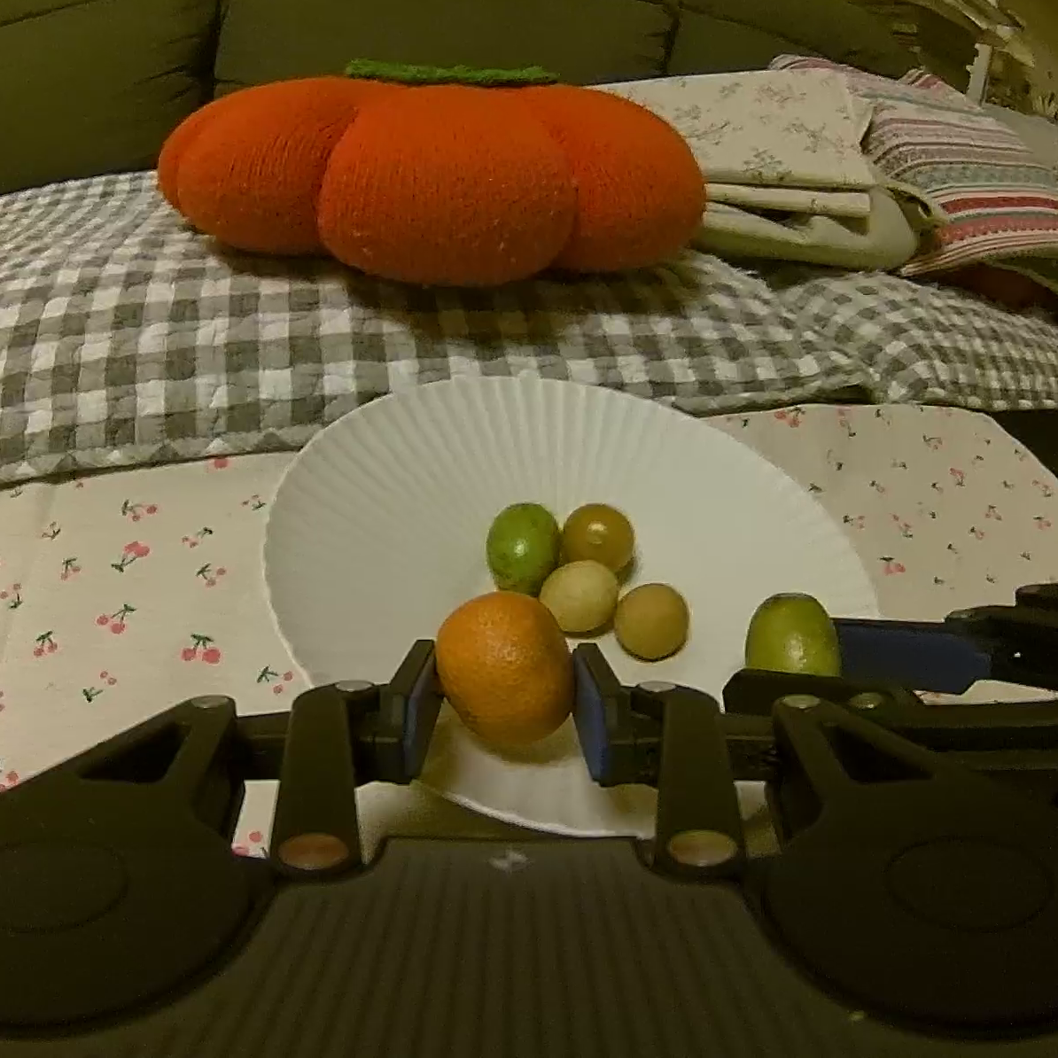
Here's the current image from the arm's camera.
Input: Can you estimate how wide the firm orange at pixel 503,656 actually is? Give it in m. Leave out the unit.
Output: 0.028
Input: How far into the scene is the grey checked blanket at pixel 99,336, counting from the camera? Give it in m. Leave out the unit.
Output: 0.276
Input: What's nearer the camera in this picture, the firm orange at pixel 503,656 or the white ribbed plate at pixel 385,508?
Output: firm orange
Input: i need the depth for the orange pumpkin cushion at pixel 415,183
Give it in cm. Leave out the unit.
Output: 27.7
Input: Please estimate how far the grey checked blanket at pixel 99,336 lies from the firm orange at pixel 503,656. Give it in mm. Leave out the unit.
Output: 272
